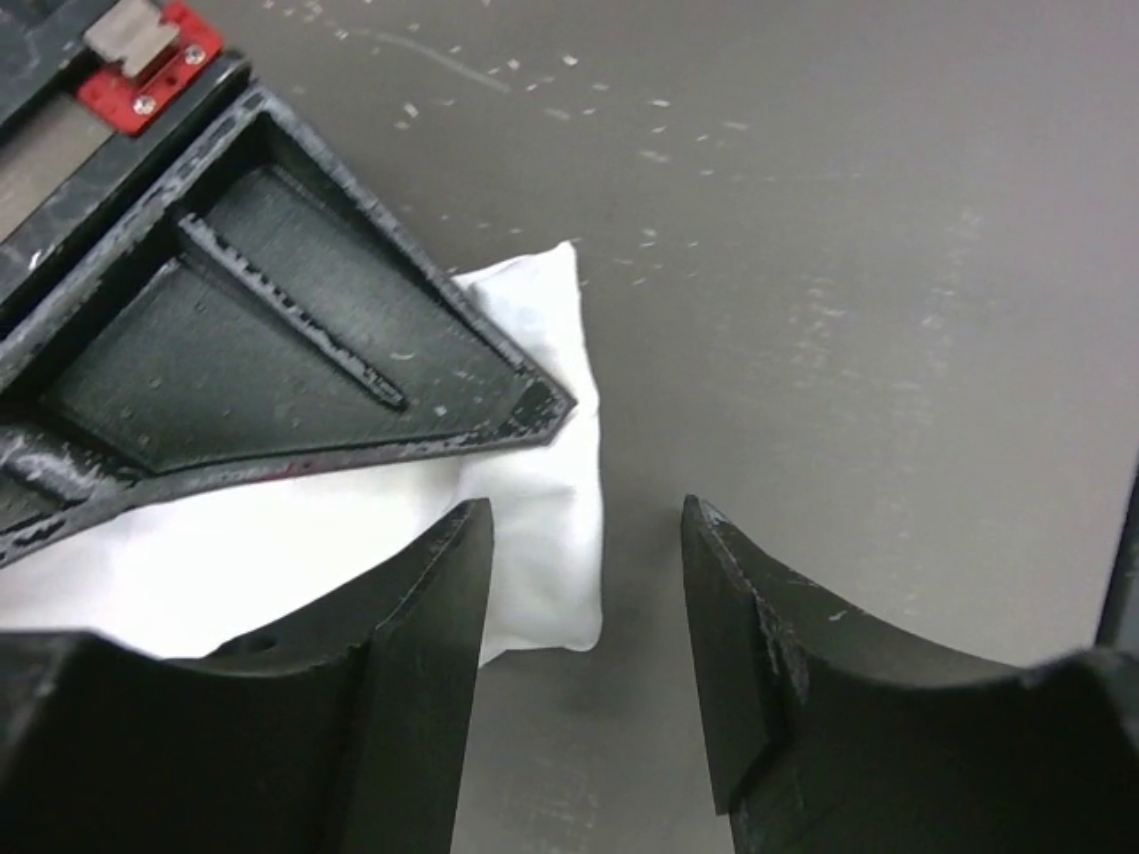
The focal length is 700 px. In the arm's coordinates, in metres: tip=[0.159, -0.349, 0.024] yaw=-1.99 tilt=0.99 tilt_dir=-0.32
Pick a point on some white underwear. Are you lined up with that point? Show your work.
White underwear: at (543, 534)
Going straight down, the gripper lands at: (584, 517)
Gap right in the image ≈ -0.009 m
Gap up in the image ≈ -0.004 m
Image right, in the arm's axes = (cos(yaw), sin(yaw)) = (cos(-1.99), sin(-1.99)) = (-0.407, -0.913)
Image up, in the arm's axes = (-sin(yaw), cos(yaw)) = (0.913, -0.407)
Move = gap right × image right + gap up × image up = -0.009 × (-0.407, -0.913) + (-0.004) × (0.913, -0.407) = (0.000, 0.010) m
Target = tip + move = (0.159, -0.349) + (0.000, 0.010) = (0.159, -0.339) m
Length of the move = √(0.000² + 0.010²) = 0.010 m
Lined up (within 0.02 m)? 0.010 < 0.02, so yes
